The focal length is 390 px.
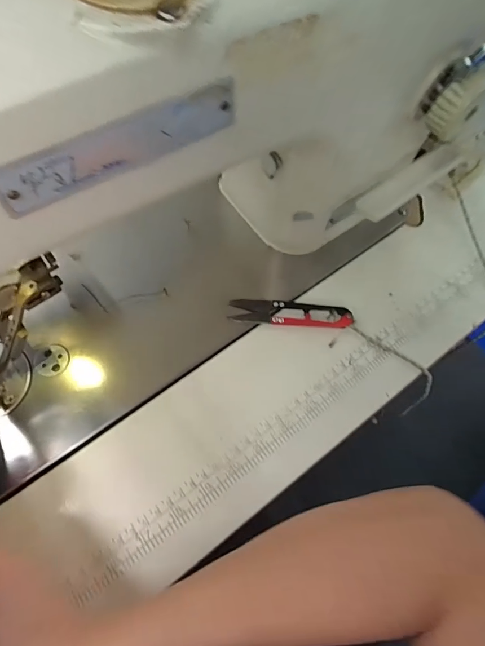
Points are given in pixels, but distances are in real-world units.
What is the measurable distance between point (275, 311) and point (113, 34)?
236 millimetres

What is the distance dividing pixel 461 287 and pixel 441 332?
0.188 feet

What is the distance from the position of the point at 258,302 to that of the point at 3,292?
0.634 feet

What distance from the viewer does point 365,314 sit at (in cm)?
34.7

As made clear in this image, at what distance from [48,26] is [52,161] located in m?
0.04

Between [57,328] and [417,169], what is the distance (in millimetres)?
332

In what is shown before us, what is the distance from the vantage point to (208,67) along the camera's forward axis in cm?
15.6

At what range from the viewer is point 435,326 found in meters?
0.35

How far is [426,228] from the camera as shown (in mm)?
385

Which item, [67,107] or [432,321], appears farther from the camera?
[432,321]

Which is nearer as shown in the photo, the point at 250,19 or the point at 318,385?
the point at 250,19

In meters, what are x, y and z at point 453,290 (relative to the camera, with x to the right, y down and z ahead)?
(0.201, -0.031, 0.367)

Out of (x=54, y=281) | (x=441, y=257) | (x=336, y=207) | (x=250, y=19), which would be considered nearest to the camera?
(x=250, y=19)

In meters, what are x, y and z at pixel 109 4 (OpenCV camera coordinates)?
(-0.048, -0.114, 0.138)

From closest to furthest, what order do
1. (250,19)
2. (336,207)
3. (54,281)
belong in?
(250,19) < (54,281) < (336,207)

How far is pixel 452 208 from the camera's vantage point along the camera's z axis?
1.247 feet

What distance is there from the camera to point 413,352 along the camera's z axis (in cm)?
33.9

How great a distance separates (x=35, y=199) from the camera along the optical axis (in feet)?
0.50

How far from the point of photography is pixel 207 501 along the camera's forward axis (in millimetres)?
281

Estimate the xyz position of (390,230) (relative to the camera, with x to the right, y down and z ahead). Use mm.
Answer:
(148, -92, 386)

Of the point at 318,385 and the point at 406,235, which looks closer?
the point at 318,385

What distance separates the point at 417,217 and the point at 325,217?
12.1cm

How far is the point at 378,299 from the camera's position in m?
0.35
